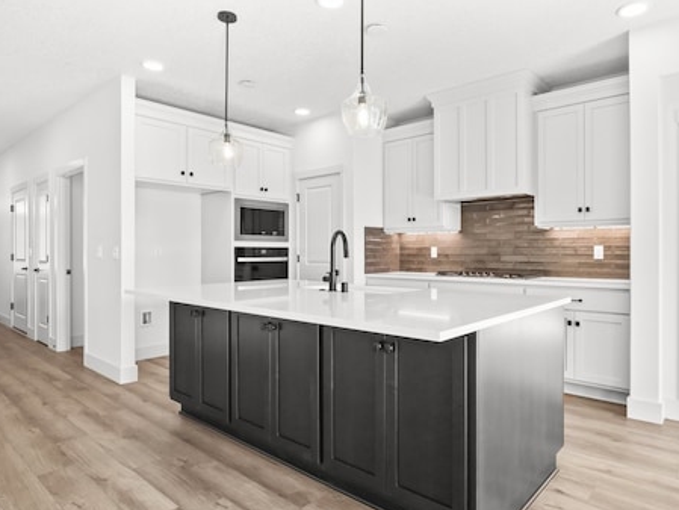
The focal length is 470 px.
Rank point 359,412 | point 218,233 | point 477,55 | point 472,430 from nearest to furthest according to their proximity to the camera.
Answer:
point 472,430 < point 359,412 < point 477,55 < point 218,233

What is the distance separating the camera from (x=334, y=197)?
5.49 meters

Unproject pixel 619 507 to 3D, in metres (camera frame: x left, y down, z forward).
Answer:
(-1.26, 1.13, 2.05)

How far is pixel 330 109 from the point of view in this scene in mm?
5260

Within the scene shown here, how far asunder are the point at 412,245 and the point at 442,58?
7.85 feet

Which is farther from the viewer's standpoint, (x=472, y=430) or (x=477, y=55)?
(x=477, y=55)

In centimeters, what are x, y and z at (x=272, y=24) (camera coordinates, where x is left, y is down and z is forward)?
(45, -157, 329)

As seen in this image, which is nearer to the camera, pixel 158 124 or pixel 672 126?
pixel 672 126

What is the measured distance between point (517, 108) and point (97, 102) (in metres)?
3.91

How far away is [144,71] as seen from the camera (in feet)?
13.8

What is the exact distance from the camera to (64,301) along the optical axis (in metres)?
5.65

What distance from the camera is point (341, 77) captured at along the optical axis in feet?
14.1

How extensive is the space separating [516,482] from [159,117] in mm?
4295

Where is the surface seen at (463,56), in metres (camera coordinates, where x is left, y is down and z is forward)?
(-0.99, -1.57, 3.73)

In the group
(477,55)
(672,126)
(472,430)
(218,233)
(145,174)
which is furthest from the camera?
(218,233)

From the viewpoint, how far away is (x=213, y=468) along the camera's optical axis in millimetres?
2553

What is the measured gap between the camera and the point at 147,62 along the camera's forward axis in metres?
3.99

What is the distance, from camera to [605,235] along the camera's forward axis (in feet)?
13.2

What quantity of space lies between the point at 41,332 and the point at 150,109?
11.3ft

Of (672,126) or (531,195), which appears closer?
(672,126)

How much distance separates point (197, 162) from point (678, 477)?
15.2 feet

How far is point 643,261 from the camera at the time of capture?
3192mm

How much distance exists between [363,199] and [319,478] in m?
3.37
